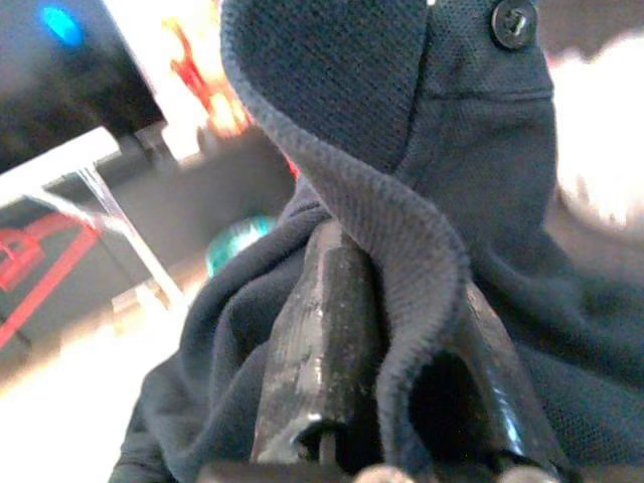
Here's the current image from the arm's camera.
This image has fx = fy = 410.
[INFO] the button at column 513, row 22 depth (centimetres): 7.8
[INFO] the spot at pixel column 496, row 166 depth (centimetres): 8.7
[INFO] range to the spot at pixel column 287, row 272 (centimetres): 9.8
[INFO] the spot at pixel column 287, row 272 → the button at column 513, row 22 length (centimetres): 7.0
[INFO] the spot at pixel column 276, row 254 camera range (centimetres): 10.1
